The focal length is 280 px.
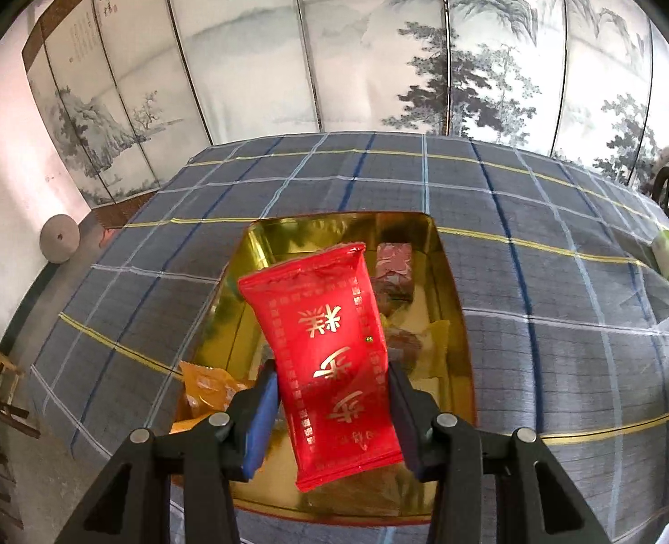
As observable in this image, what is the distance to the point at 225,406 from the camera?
13.9cm

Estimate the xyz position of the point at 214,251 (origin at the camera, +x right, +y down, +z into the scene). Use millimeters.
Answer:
(-148, -26, 319)

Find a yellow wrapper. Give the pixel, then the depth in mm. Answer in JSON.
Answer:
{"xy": [437, 337], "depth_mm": 187}

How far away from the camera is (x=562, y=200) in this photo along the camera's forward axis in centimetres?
32.7

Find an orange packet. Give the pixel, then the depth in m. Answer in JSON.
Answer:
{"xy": [206, 387], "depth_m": 0.145}

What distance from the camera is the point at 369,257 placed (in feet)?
0.898

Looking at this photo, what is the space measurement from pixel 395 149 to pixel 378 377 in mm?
462

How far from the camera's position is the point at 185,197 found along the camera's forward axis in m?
0.449

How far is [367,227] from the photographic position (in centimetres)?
25.9

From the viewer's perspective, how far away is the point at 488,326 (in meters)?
0.206

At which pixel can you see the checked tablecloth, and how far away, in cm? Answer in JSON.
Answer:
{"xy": [541, 273], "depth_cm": 23.6}

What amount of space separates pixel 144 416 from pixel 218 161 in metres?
0.535

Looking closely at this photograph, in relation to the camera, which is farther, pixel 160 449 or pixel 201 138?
pixel 201 138

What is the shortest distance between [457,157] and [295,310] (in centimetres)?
46.3

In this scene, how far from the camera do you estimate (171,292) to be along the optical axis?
28.0cm

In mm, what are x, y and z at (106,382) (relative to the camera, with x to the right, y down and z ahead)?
(-244, 112, 202)

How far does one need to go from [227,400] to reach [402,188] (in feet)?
1.093

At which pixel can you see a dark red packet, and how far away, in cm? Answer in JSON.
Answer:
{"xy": [395, 271], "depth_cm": 22.7}

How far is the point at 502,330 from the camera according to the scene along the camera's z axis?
0.200 meters

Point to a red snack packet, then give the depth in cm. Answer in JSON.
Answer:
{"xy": [331, 355], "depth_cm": 10.2}

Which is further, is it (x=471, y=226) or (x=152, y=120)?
(x=152, y=120)

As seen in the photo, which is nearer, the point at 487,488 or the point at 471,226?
the point at 487,488

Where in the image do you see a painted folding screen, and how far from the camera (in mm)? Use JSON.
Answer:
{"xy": [337, 56], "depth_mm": 770}
